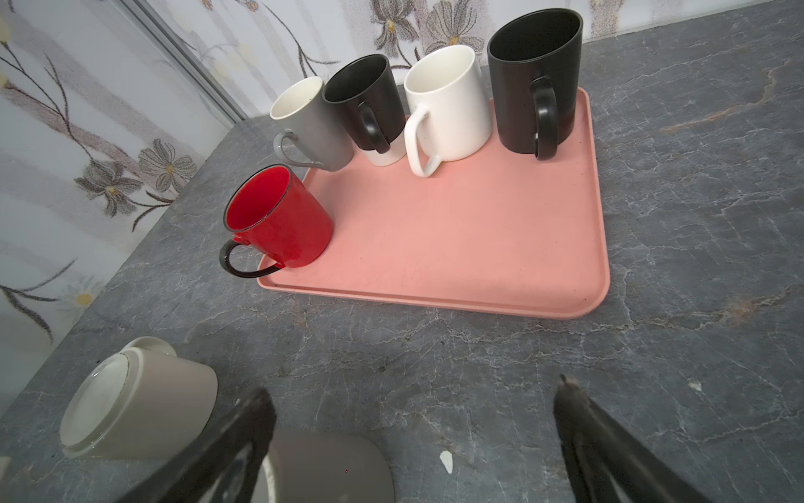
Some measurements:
**To slide the cream mug at (138,411) away from the grey mug at (305,116), which way do I push it, right or left, from the camera's view?**
left

**If columns are counted from the image's left edge, is the grey mug at (305,116)'s column number minus the cream mug at (138,411)'s positive or negative?**
positive

**Splitting the photo down the middle, which half would be safe to throw away if the red mug at (274,217) is needed, left or right?**
right

